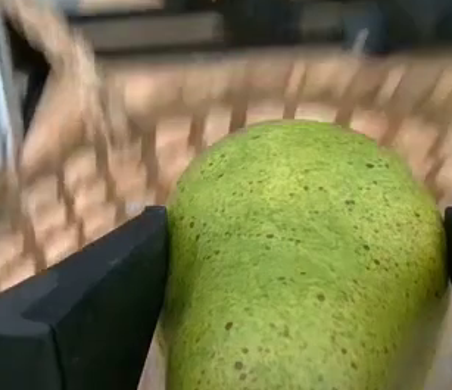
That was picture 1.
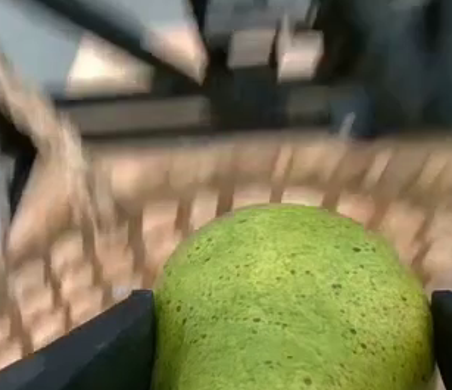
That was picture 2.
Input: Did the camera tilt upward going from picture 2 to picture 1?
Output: no
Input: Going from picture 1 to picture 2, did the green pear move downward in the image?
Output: yes
